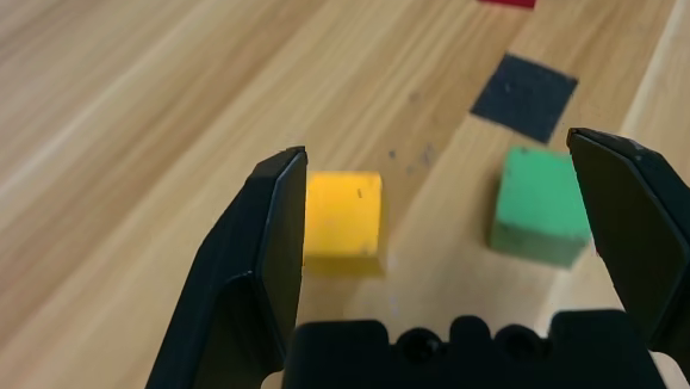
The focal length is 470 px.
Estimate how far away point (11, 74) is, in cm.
34.3
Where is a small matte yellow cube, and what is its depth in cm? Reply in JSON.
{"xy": [343, 215], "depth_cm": 21.4}
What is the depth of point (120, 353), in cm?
22.7
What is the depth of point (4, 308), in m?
0.245
